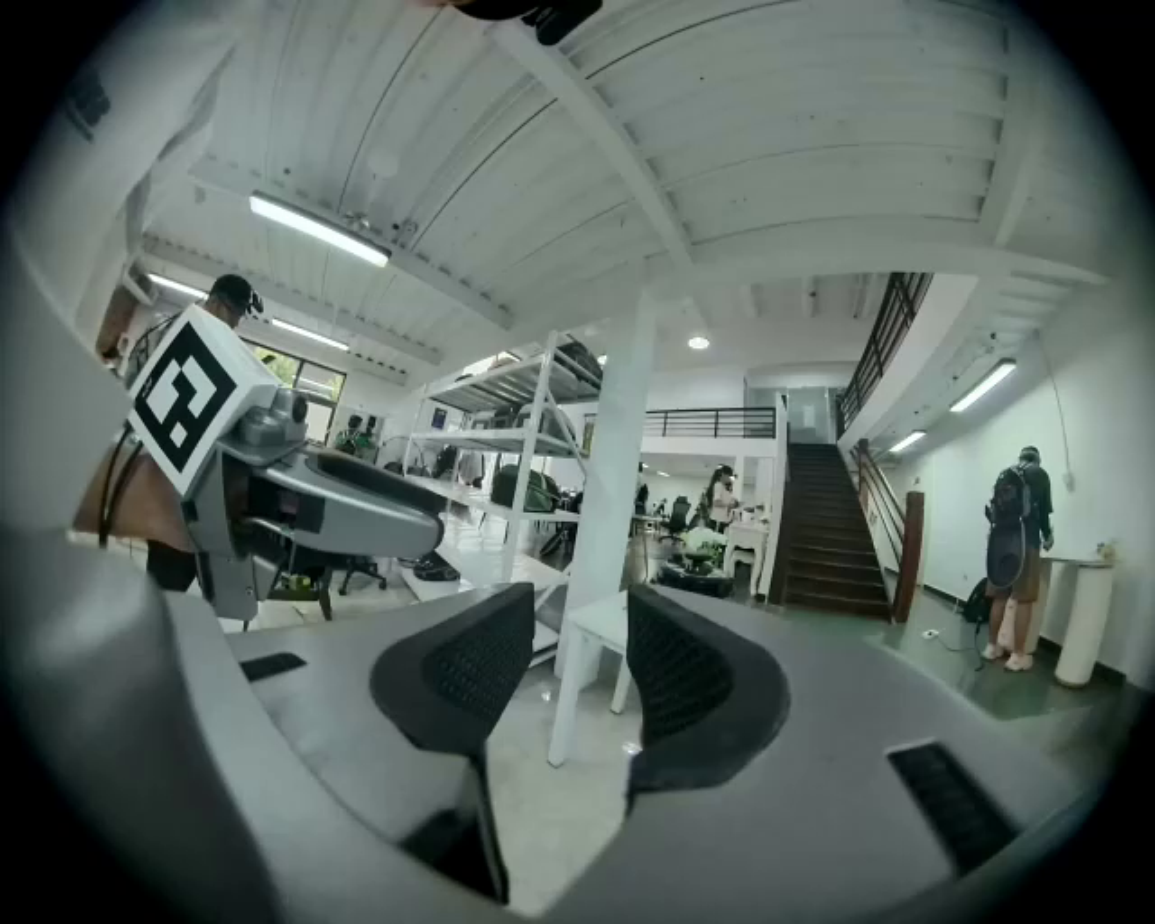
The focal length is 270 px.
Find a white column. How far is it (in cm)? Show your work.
Location: (610, 470)
Edges: (593, 449), (639, 456)
Size in pixels = √((639 − 593)² + (456 − 449)²) = 47 px
Physical size ≈ 30.1 cm
Depth = focal length × physical size ÷ size in pixels = 270 × 30.1 ÷ 47 = 172.9 cm
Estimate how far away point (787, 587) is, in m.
2.40
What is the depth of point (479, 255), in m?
1.94
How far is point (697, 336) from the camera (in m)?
6.67
